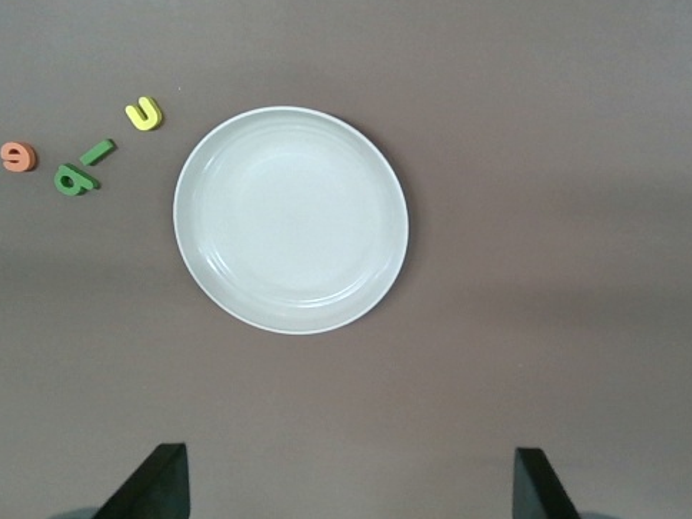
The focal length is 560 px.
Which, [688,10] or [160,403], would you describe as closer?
[688,10]

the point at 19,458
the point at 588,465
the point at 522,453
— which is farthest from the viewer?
the point at 19,458

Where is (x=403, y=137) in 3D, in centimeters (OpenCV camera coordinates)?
(4.9, -10.1, 45.9)

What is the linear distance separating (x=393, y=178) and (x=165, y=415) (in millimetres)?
347

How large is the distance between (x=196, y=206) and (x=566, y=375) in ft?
1.22

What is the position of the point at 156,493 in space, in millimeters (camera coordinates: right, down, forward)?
(-44, 55, 133)

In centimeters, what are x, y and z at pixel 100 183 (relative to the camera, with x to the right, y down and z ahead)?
(-21.6, -6.7, 50.8)

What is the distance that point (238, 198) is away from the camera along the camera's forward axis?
0.49 metres

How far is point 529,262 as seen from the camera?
0.48m

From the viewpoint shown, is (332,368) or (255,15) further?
(332,368)

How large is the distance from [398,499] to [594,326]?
0.903 ft

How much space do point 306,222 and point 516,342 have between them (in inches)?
8.77

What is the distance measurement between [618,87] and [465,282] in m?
0.20

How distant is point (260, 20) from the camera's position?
444 millimetres

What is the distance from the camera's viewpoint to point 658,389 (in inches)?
19.77

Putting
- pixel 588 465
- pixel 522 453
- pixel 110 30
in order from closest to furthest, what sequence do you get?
1. pixel 522 453
2. pixel 110 30
3. pixel 588 465

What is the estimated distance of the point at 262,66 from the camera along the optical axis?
0.46 meters

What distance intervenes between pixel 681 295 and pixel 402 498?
1.132 ft

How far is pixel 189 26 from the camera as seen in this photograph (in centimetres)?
45.3

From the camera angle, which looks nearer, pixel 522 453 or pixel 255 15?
pixel 522 453

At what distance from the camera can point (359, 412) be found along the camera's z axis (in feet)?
1.81

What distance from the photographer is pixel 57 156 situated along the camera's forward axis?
0.51m

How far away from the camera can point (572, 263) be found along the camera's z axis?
0.47 m
